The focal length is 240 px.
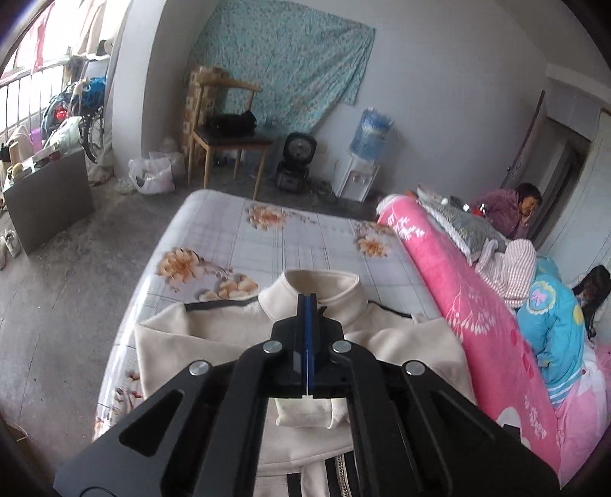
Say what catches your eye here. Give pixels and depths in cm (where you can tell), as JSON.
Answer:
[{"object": "wooden chair", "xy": [229, 134], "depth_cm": 116.7}, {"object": "cream zip jacket", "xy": [214, 344], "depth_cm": 27.1}, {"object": "fan", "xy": [298, 153], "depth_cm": 169.0}, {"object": "rolled pink blanket", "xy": [458, 302], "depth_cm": 46.8}, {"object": "water dispenser", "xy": [363, 153]}, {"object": "floral bedsheet", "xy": [290, 245], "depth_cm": 50.9}]

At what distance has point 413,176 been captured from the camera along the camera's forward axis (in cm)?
200.8

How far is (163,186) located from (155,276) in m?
1.163

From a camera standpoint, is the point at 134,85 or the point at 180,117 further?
the point at 180,117

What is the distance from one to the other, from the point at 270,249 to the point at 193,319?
0.227 meters

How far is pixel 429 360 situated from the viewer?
328 millimetres

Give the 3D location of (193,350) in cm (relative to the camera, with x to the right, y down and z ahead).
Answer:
(-14.5, 13.6, 25.2)

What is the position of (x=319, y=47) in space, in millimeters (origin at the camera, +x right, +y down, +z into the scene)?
(97, -1470, 1312)

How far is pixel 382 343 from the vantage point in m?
0.344

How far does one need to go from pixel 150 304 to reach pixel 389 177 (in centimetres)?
211.6

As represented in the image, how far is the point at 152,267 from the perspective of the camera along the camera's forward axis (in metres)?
0.349

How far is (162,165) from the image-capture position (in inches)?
47.32

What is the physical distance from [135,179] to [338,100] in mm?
1565

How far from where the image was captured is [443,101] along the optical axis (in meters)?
1.539

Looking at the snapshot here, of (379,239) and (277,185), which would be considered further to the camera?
(277,185)

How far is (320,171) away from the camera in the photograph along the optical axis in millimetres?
1965

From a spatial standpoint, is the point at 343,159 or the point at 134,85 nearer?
the point at 134,85

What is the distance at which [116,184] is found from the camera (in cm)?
116.8
